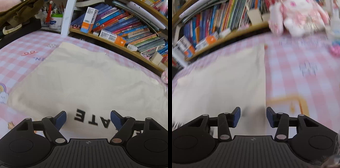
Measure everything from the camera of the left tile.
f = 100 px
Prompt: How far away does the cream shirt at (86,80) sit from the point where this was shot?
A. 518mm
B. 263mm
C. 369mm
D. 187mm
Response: B.

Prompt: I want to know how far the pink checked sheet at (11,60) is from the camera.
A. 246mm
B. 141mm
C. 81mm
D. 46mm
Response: A.

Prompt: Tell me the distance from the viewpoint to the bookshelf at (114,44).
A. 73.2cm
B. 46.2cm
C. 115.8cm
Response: B.

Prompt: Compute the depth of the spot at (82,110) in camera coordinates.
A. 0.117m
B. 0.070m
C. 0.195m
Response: C.

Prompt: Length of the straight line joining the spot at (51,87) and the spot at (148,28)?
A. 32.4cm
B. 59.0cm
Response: B.

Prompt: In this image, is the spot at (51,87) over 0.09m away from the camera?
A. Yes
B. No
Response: A.

